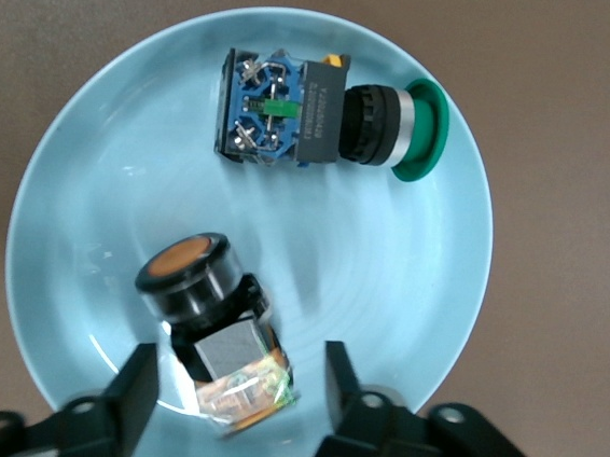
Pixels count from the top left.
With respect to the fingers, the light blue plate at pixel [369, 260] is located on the right.
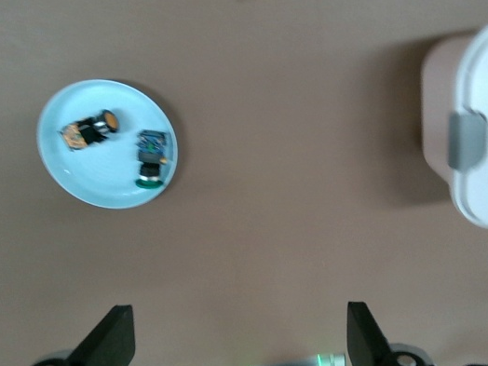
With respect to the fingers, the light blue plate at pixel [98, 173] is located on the left.
